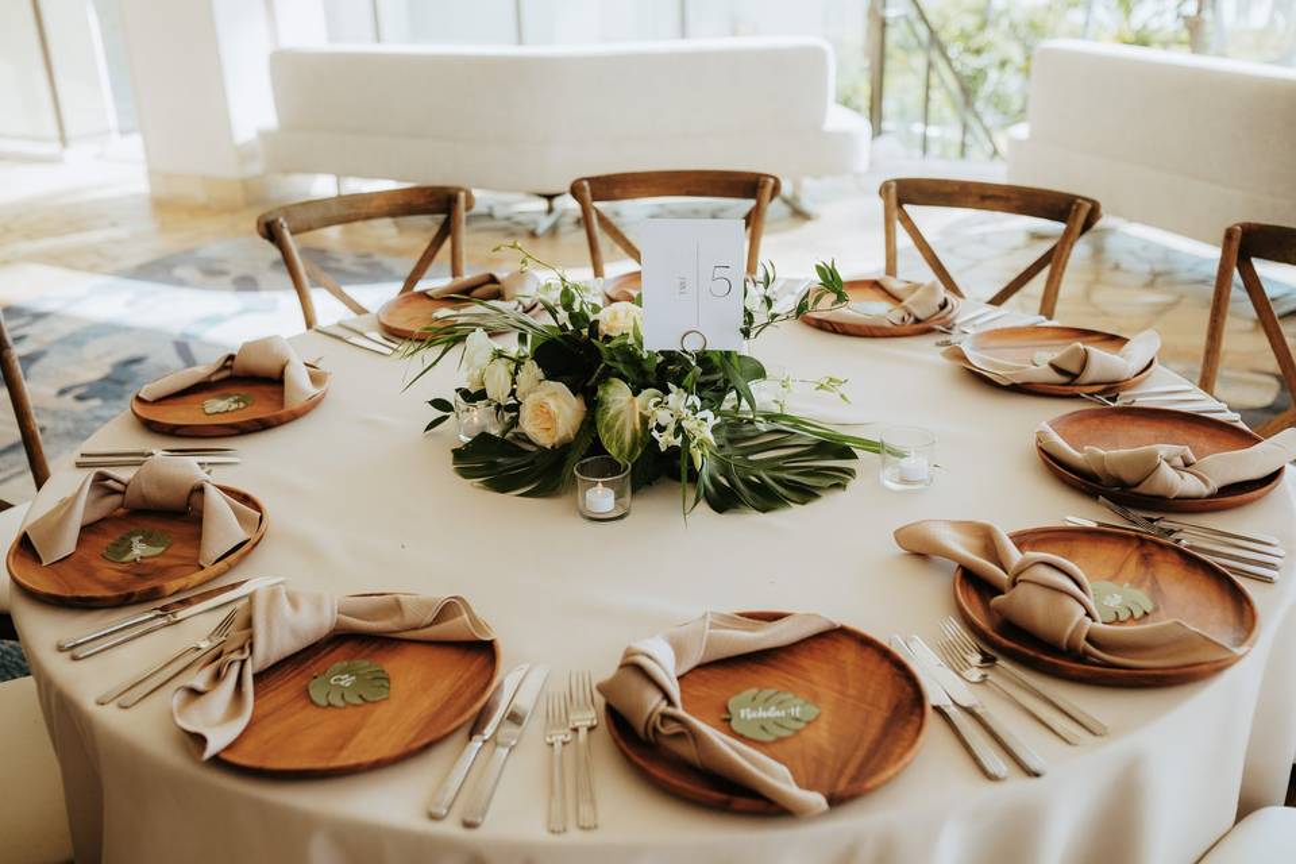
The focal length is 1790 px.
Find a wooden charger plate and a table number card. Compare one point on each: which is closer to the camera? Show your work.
Wooden charger plate: pixel (818, 749), depth ≈ 163.9 cm
Table number card: pixel (693, 284), depth ≈ 208.6 cm
Depths: 163.9 < 208.6
Closer: wooden charger plate
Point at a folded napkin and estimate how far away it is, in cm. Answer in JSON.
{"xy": [1057, 598], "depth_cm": 176.4}
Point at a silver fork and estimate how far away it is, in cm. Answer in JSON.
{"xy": [1017, 677], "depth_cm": 174.3}
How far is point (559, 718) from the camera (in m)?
1.694
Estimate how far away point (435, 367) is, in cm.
261.4
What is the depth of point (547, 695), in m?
1.735
